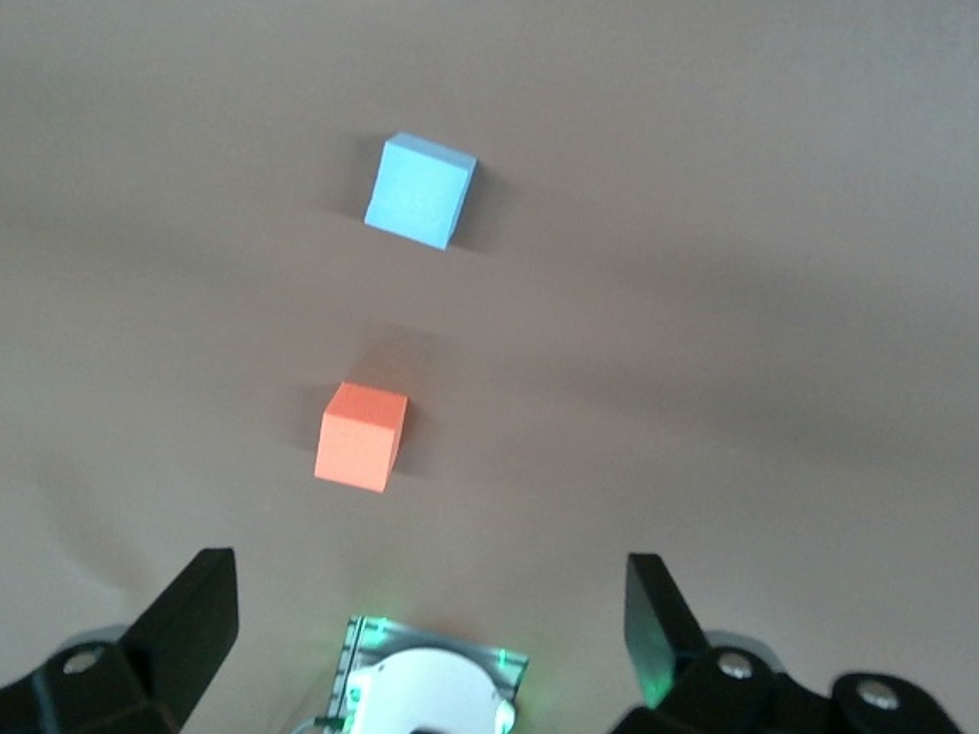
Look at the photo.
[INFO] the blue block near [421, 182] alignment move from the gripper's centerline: 2.8 centimetres left, 12.4 centimetres up
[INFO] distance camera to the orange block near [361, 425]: 54.0 centimetres
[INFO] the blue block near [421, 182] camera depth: 46.0 centimetres
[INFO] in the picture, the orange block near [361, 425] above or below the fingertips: above
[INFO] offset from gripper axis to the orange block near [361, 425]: 8.3 centimetres left, 6.4 centimetres down
